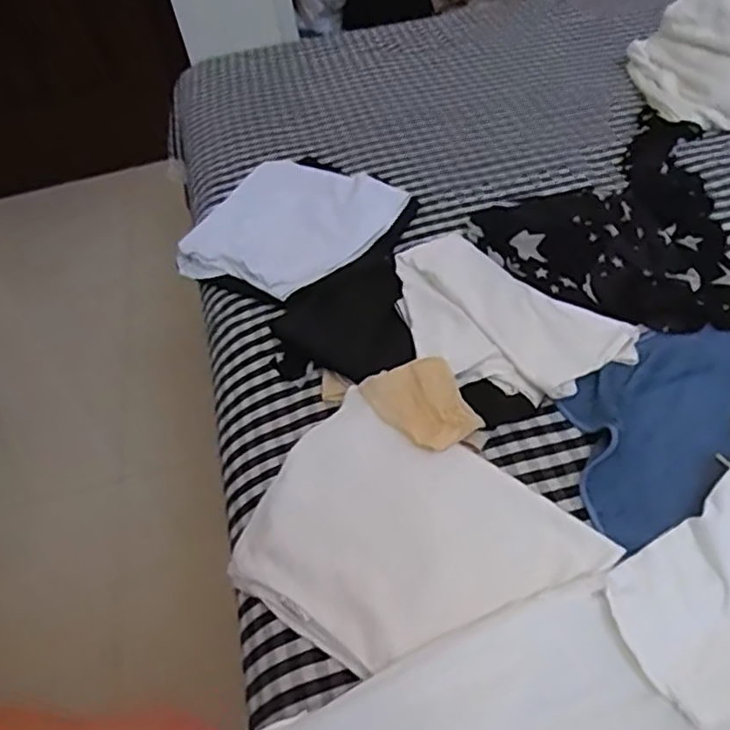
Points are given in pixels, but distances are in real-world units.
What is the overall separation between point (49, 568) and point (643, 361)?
1.510 m

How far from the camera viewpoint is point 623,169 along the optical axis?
1.009 metres

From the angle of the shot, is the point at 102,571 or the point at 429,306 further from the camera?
the point at 102,571

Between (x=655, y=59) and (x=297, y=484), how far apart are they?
104.7 cm

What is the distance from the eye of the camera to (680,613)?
55.4 cm

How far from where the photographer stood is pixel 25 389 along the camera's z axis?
1.897 m

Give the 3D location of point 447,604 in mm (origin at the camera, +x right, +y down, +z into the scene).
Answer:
(68, 197, 576)

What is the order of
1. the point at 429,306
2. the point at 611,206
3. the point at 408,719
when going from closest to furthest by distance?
the point at 408,719, the point at 429,306, the point at 611,206

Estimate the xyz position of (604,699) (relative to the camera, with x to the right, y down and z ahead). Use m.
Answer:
(0.177, 0.245, 0.512)

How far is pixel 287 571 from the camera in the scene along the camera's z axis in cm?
63.0

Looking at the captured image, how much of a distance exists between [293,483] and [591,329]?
15.10 inches

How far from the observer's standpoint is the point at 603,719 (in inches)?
19.86

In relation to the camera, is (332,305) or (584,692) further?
(332,305)

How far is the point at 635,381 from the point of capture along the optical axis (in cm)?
72.6

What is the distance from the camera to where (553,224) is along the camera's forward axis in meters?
0.911

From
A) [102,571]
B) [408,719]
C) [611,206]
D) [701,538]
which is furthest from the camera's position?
[102,571]

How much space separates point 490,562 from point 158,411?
1461 millimetres

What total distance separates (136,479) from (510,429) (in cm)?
134.3

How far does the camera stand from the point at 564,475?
677 mm

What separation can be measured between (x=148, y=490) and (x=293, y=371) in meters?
1.146

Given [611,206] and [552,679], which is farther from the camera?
[611,206]

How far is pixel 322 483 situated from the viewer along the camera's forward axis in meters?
0.667

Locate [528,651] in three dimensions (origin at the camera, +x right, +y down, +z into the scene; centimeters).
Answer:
(12.6, 21.9, 53.6)
